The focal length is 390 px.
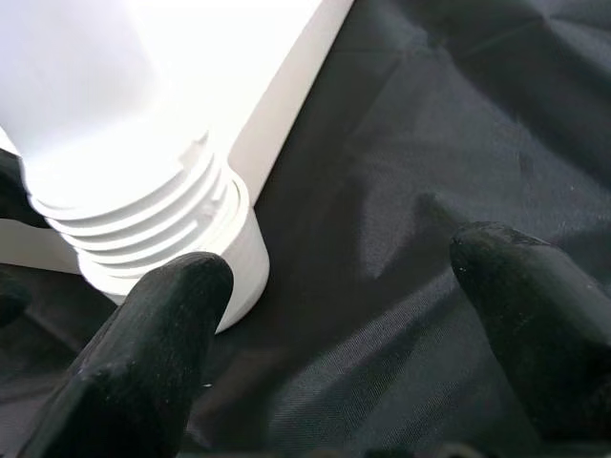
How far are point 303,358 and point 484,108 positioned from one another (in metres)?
0.183

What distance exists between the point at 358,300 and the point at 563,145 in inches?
5.56

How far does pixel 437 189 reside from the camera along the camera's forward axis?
0.657 feet

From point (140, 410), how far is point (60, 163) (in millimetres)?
67

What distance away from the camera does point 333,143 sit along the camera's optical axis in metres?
0.234

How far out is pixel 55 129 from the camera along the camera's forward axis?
3.57 inches

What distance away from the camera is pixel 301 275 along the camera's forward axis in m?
0.180

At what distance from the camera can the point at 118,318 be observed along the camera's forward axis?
69mm

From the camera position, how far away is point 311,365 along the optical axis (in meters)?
0.146

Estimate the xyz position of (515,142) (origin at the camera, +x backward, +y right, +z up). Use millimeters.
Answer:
(-214, 115, 45)

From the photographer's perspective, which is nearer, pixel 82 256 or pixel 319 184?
pixel 82 256

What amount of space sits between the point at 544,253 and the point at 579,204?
5.53 inches

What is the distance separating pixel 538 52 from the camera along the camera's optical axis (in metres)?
0.240

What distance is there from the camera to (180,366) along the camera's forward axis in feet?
0.228

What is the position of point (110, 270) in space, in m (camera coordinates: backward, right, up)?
(-0.112, -0.057, -0.014)

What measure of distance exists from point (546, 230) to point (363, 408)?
12.1 centimetres

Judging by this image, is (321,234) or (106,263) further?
(321,234)

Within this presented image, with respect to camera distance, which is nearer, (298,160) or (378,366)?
(378,366)

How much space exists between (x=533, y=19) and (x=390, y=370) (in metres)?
0.253

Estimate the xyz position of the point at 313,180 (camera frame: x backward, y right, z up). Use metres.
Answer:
(-0.219, 0.004, 0.024)

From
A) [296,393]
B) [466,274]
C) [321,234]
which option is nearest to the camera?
[466,274]

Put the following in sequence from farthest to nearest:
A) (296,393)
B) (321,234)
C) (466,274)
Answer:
(321,234), (296,393), (466,274)

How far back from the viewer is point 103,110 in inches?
3.63
